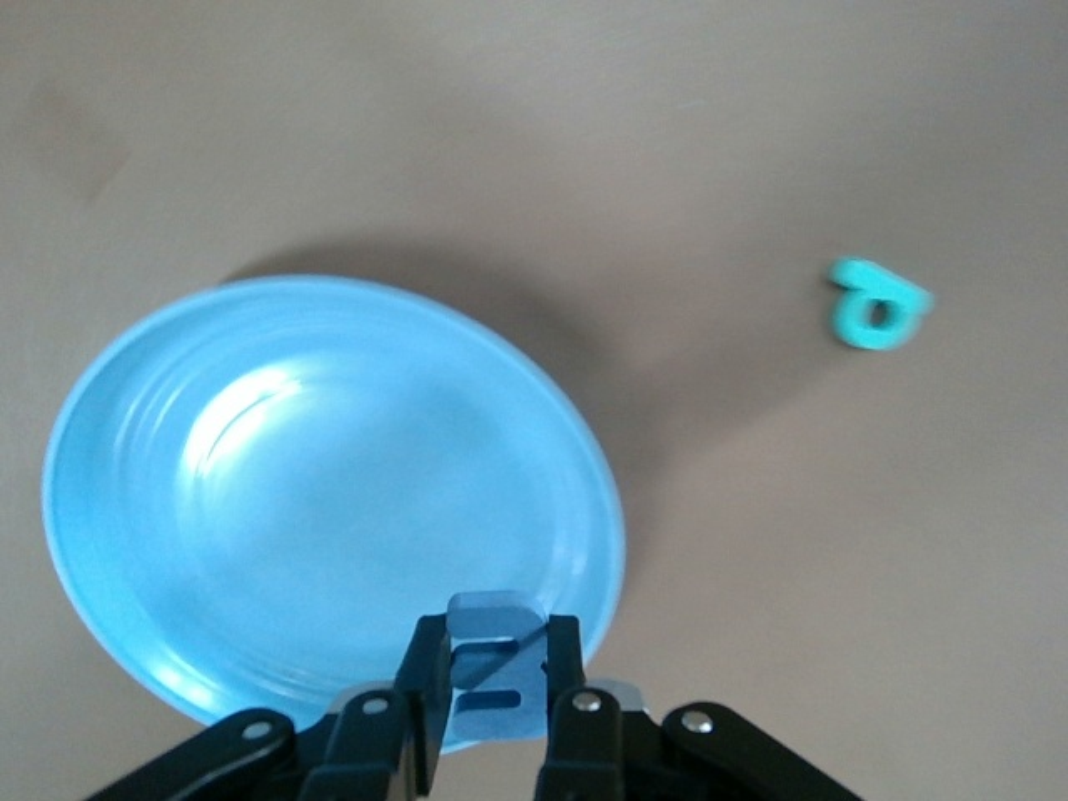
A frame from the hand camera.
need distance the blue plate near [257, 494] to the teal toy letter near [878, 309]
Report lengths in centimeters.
22.8
